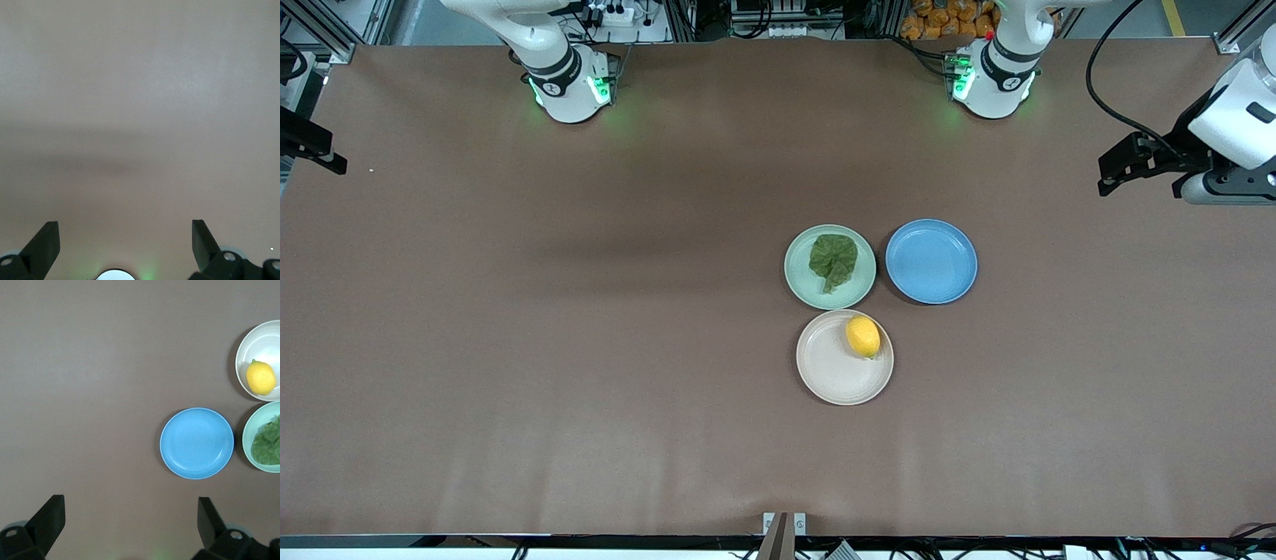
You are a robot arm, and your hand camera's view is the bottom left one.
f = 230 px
- how wide the empty blue plate seen at <197, 443> is? Reply in plain English.
- The physical width of the empty blue plate seen at <197, 443> comes out to 20.0 cm.
- Would the lemon seen at <261, 377> make it through a 3 cm-wide passage?
- Nope.
- depth from camera for the lettuce seen at <271, 441>
Reply in plain English.
- The lettuce seen at <271, 441> appears at a camera distance of 60.3 cm.
